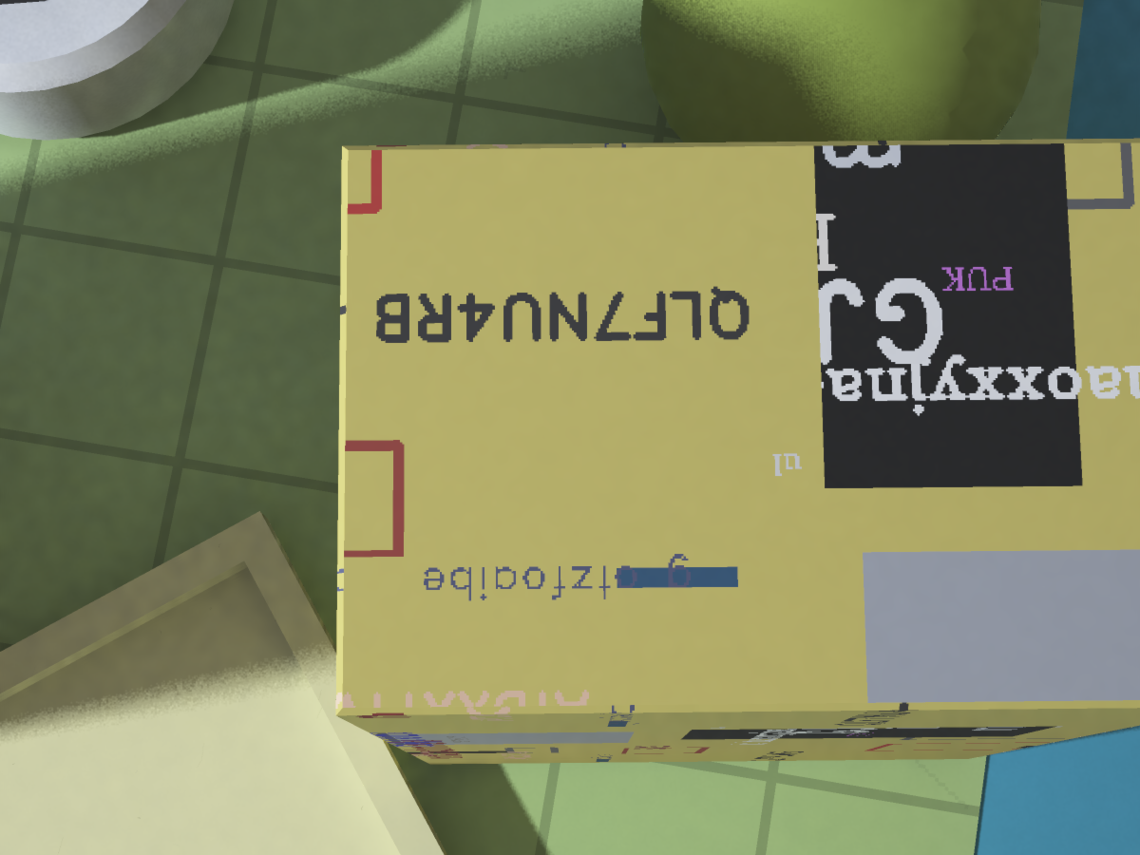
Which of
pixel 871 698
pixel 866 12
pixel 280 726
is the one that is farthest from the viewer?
pixel 280 726

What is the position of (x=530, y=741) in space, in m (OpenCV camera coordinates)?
(-0.006, 0.045, 0.307)

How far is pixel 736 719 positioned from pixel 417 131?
0.196 m

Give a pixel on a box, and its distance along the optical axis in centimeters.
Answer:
(739, 448), 24.3 centimeters

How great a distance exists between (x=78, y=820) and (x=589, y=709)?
0.185 m

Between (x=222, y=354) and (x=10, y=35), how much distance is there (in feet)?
0.231

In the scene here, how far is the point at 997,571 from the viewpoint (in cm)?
24.0

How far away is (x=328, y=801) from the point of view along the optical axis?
0.393 meters

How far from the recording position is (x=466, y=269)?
247 millimetres

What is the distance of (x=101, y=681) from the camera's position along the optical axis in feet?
1.304

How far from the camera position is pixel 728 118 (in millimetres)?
370

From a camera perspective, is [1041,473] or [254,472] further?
[254,472]

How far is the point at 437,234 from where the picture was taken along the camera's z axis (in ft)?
0.811

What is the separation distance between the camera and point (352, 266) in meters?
0.247

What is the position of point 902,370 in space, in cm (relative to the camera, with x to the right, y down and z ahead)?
(3.8, -0.6, 24.4)

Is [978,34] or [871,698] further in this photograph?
[978,34]

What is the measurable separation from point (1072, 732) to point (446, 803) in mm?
138

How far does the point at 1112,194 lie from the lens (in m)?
0.248
